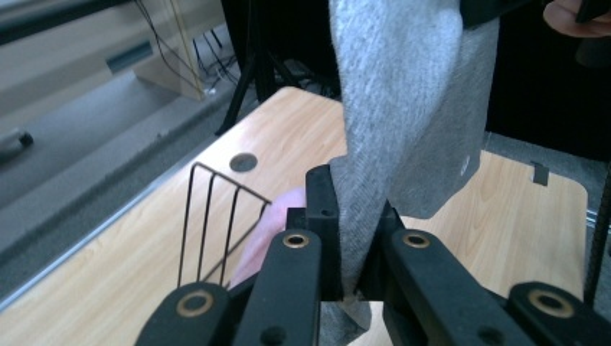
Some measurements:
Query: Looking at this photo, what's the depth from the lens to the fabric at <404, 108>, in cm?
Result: 8.8 cm.
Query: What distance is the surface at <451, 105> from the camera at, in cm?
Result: 17.8 cm.
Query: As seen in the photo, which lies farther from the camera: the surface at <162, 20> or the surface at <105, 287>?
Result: The surface at <162, 20>.
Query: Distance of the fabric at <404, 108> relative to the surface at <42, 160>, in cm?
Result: 183.4 cm.
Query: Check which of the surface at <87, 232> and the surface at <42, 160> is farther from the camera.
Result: The surface at <42, 160>.
